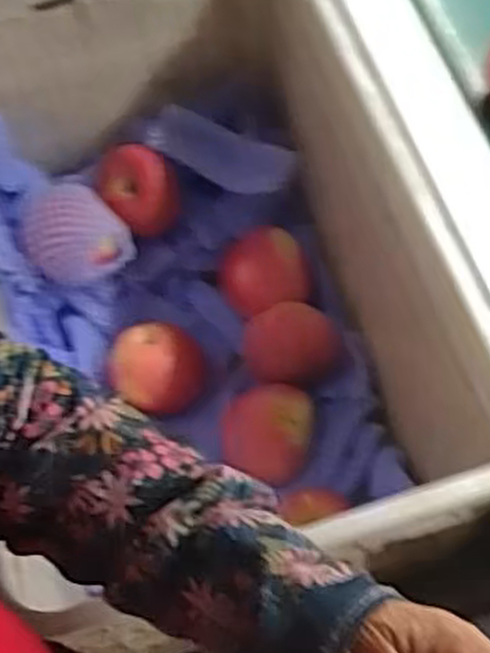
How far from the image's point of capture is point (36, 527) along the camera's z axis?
15.09 inches

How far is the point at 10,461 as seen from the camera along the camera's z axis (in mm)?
387

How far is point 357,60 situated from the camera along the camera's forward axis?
25.96 inches

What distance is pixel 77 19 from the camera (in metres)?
0.774

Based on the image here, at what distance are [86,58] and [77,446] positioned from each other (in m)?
0.508

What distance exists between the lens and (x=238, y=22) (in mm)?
795

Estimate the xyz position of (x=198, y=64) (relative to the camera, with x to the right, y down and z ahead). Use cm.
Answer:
(-3.9, -23.4, 82.1)

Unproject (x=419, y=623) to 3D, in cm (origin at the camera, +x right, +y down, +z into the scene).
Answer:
(6.5, 11.1, 29.3)

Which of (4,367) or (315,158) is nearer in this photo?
(4,367)

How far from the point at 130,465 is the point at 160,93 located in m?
0.543

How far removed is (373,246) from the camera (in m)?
0.703

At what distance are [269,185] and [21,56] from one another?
0.236 metres

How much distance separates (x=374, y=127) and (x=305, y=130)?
0.176m

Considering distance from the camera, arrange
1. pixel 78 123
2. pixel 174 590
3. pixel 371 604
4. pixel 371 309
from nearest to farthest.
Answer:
pixel 371 604
pixel 174 590
pixel 371 309
pixel 78 123

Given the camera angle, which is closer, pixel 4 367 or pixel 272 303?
pixel 4 367

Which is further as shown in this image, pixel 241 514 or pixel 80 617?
pixel 80 617

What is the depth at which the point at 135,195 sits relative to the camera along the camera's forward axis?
81.4 cm

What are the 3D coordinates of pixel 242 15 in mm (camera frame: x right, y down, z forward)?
(2, -267, 791)

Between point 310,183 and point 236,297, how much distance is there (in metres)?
0.127

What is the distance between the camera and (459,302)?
564 mm

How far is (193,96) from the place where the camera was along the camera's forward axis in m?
0.840

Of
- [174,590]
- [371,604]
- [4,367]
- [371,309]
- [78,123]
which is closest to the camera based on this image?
[371,604]

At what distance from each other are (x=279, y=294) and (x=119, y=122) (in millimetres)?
219
